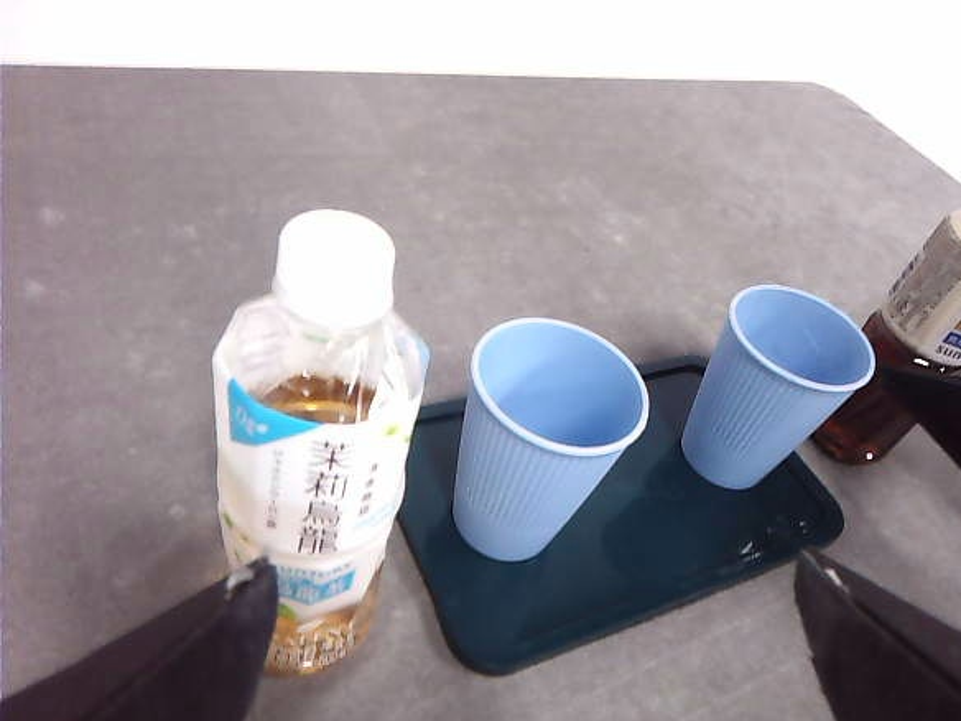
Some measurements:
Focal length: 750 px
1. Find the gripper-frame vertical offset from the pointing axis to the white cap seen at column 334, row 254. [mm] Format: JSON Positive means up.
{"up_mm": 37}
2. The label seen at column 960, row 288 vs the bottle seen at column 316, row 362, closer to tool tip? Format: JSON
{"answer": "bottle"}
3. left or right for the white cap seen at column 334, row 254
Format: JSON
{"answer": "left"}
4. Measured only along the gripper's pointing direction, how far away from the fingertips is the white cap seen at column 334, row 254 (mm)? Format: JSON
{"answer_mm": 95}
